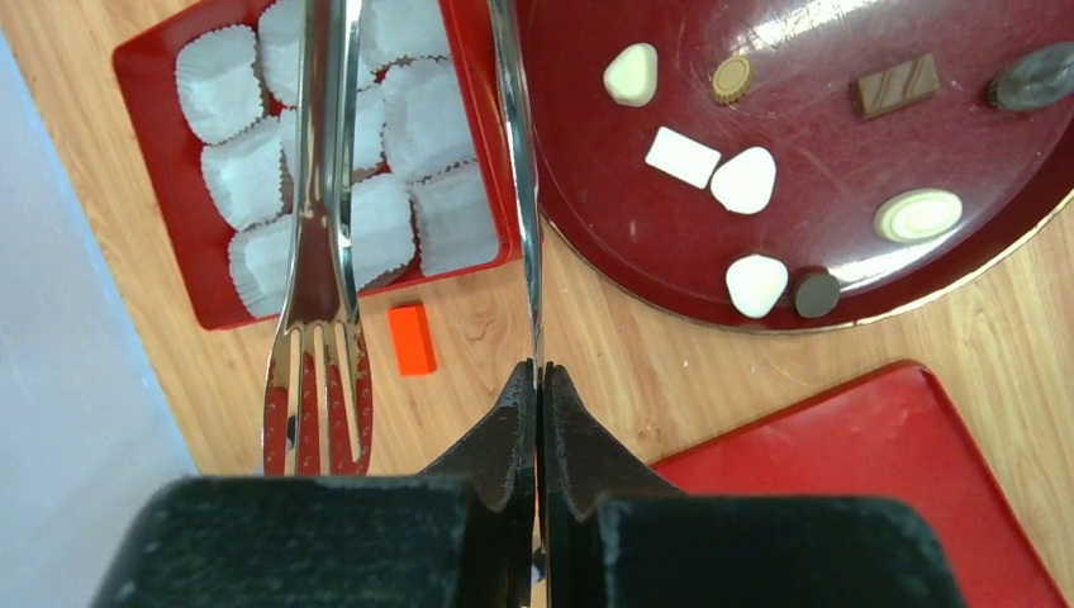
Let's figure out how wide the chocolate located at [745, 179] is.
A) 8 cm B) 1 cm C) 3 cm D) 2 cm
C) 3 cm
Depth-wise, the small orange block located at [412, 337] or the plate located at [632, 228]: which comes first?
A) the plate B) the small orange block
A) the plate
Estimate how far the plate located at [632, 228] lies from the chocolate located at [745, 179] in the physical scene.
A) 15 cm B) 5 cm C) 10 cm D) 7 cm
D) 7 cm
